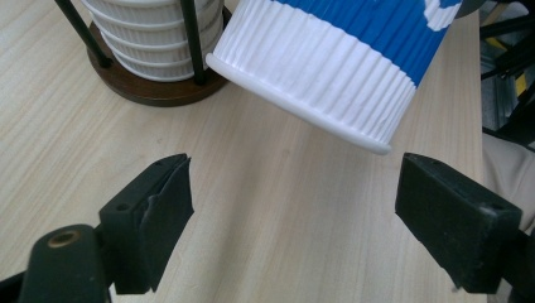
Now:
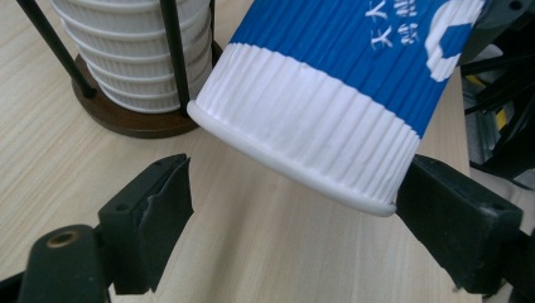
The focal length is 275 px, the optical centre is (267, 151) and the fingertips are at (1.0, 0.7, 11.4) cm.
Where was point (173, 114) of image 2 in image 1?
[187, 82]
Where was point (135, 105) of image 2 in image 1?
[150, 73]
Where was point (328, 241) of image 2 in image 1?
[340, 202]
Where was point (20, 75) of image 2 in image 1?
[38, 46]
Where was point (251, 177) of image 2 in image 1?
[265, 142]
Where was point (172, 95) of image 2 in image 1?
[186, 62]
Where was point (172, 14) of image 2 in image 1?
out of view
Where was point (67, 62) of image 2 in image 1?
[83, 31]
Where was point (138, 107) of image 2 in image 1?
[153, 76]
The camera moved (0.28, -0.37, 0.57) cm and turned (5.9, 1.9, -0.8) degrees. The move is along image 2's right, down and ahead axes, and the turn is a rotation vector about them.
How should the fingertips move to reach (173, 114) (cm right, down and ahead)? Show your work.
In image 1: (187, 82)
Lens distortion: small
Without the rotation = (187, 82) rotated by (-5.9, -1.9, 0.8) degrees = (180, 110)
Disparity in x = 180 - 173 = 7 px, too small to triangulate
Estimated depth ~ 18.4 cm
Right of the camera = (x - centre x) * depth / focal length = (173 - 267) * 18.4 / 275 = -6.3 cm
Down from the camera = (y - centre y) * depth / focal length = (114 - 151) * 18.4 / 275 = -2.5 cm
From the fingertips = (right, down, depth) - fingertips = (-6.3, -2.5, 18.4) - (1.0, 0.7, 11.4) = (-7.3, -3.2, 7.0) cm
Would closing now pinch that exact spot? no
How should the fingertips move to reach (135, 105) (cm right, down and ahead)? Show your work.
In image 1: (150, 73)
Lens distortion: small
Without the rotation = (150, 73) rotated by (-5.9, -1.9, 0.8) degrees = (143, 100)
Disparity in x = 143 - 135 = 8 px, too small to triangulate
Estimated depth ~ 17.4 cm
Right of the camera = (x - centre x) * depth / focal length = (135 - 267) * 17.4 / 275 = -8.4 cm
Down from the camera = (y - centre y) * depth / focal length = (105 - 151) * 17.4 / 275 = -2.9 cm
From the fingertips = (right, down, depth) - fingertips = (-8.4, -2.9, 17.4) - (1.0, 0.7, 11.4) = (-9.4, -3.6, 6.0) cm
Would closing now pinch that exact spot? no
